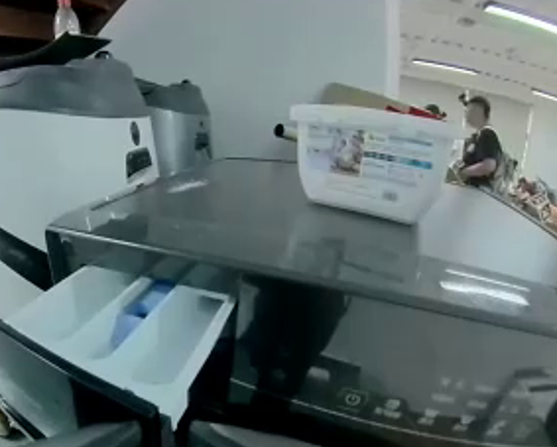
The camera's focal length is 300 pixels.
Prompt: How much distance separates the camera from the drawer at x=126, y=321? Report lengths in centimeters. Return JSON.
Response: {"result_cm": 20.1}

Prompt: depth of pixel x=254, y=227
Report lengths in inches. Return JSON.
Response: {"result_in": 9.9}

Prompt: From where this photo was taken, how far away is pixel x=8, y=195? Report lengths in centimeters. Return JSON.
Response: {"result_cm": 36.6}

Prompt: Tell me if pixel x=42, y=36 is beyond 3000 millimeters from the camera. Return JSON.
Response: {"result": false}

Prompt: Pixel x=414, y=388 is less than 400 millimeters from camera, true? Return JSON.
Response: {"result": true}

